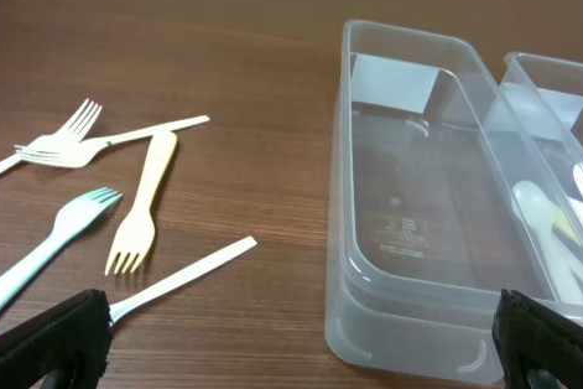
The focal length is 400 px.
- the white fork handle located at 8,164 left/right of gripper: left
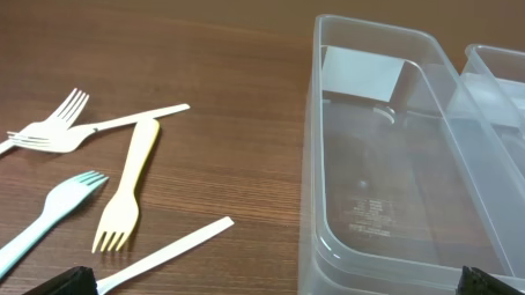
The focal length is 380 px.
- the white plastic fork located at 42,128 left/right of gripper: left
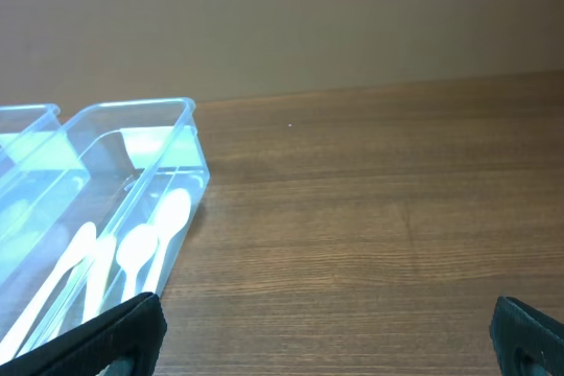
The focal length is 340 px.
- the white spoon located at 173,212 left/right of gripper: left
